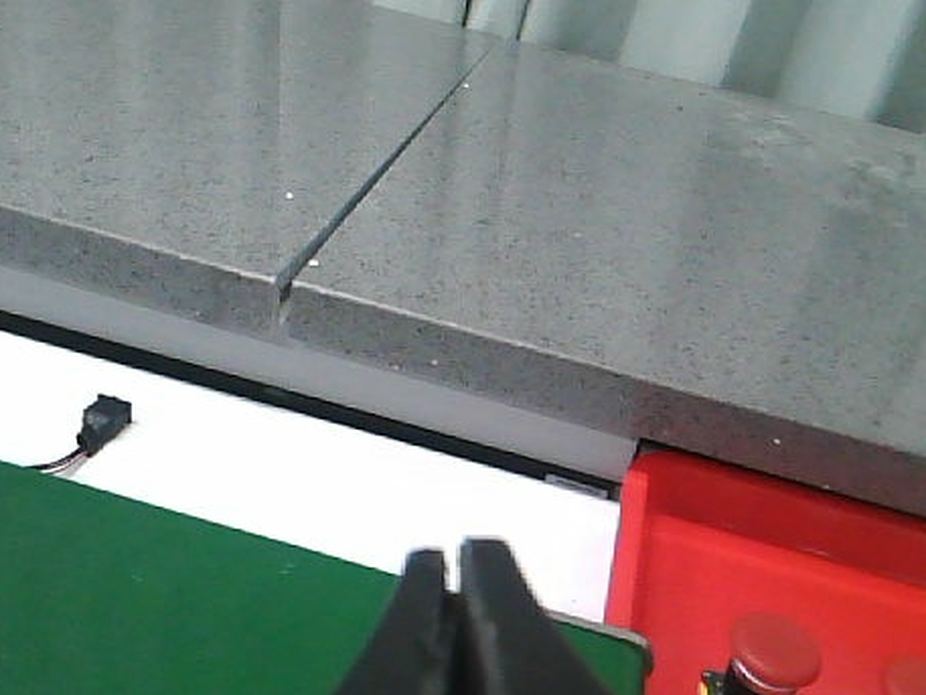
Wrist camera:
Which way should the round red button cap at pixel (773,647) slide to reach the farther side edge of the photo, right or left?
left
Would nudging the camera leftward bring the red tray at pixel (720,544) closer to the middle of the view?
no
